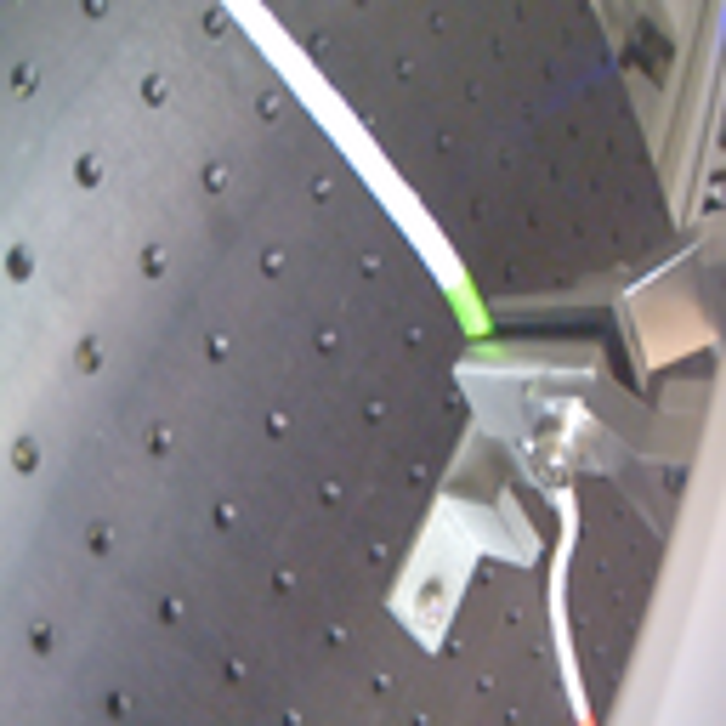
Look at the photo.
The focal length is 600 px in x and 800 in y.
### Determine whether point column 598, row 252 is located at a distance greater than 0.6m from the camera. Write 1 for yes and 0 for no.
0

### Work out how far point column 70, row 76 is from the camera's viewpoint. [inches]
5.2in

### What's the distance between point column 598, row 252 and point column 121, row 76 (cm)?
22.0cm

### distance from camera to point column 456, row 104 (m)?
0.212m

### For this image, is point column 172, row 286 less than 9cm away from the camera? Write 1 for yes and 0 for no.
0

